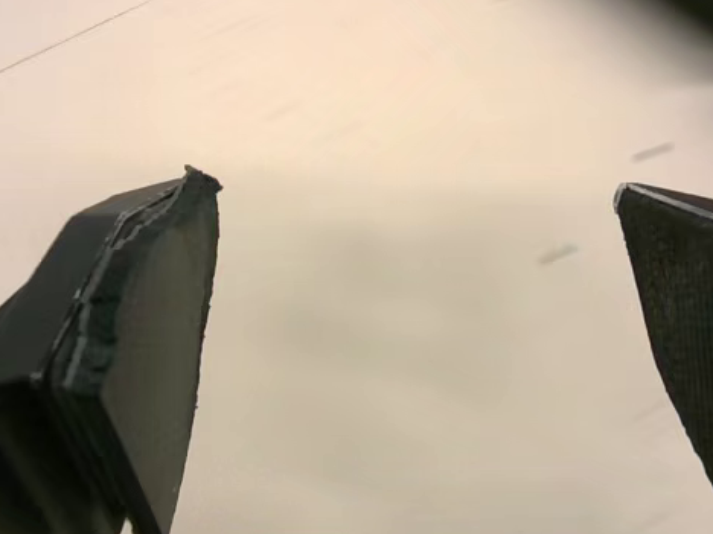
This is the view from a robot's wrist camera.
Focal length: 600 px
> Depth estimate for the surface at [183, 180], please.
8.9 cm.
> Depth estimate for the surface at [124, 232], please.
6.9 cm.
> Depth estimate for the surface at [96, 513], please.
6.7 cm.
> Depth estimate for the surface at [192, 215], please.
8.4 cm.
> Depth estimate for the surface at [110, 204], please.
7.8 cm.
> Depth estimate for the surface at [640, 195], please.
9.2 cm.
